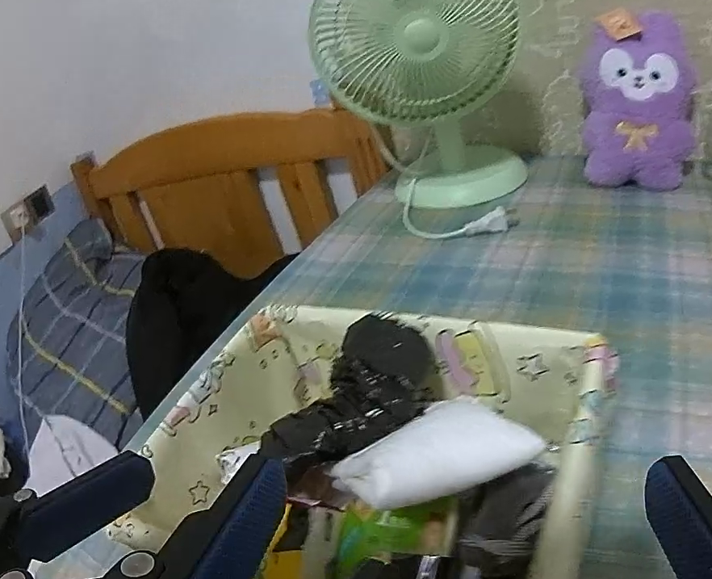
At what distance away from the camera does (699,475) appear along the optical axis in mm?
212

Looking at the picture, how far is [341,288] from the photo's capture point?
482mm

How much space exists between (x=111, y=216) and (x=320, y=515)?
1.25 metres

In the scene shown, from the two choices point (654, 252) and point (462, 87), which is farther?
point (462, 87)

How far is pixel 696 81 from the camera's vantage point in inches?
18.62

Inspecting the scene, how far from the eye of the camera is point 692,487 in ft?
0.26

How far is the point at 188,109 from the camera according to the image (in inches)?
35.83

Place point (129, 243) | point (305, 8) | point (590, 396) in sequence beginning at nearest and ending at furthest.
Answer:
point (590, 396) < point (305, 8) < point (129, 243)

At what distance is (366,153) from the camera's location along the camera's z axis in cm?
74.7

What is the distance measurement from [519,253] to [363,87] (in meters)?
0.23

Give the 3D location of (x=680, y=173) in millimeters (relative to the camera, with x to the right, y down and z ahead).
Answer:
(366, -144, 475)

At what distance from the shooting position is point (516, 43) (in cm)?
44.9

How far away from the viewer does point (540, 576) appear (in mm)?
123

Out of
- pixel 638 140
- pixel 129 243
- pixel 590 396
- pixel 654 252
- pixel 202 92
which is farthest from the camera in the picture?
pixel 129 243

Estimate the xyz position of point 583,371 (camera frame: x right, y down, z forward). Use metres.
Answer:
(0.091, 0.033, 0.185)

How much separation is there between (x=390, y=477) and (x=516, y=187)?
488mm

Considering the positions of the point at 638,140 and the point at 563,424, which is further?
the point at 638,140

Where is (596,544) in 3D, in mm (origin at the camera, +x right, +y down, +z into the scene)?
(116, 129, 205)

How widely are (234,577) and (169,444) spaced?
0.529 ft

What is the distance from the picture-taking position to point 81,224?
121.8cm

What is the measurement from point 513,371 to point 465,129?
535 mm

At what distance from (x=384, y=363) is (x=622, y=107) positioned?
1.437 ft
